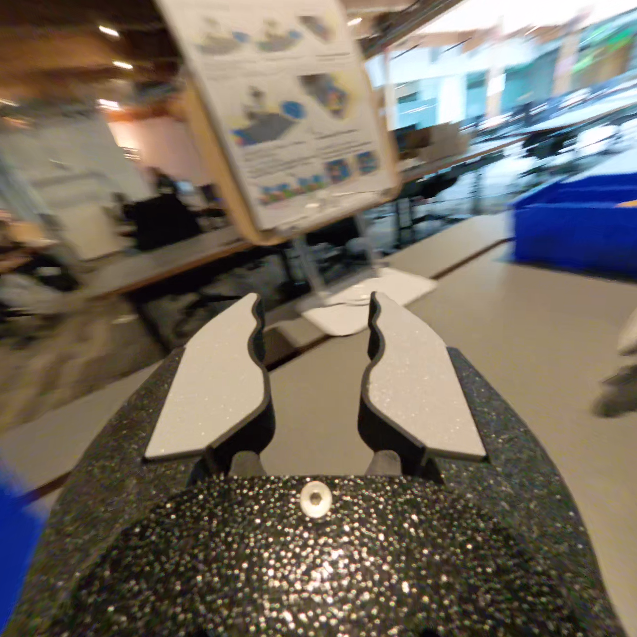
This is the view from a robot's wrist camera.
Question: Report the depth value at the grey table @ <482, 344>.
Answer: 13.4 inches

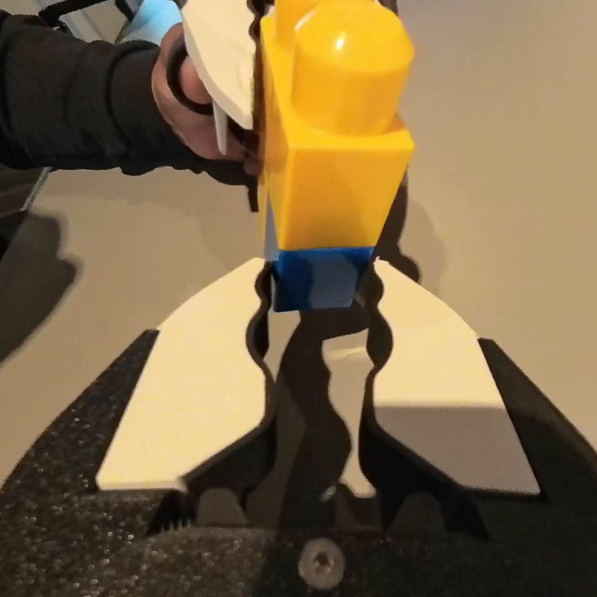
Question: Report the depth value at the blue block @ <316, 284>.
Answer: 5.1 inches

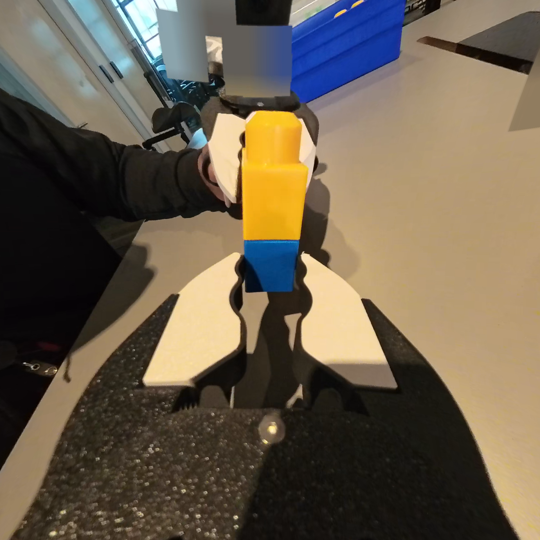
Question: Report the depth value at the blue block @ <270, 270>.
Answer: 5.2 inches

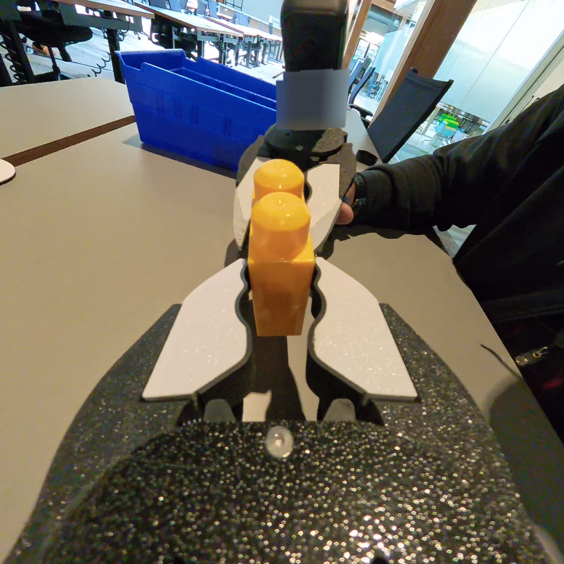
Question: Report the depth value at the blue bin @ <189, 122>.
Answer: 13.3 inches

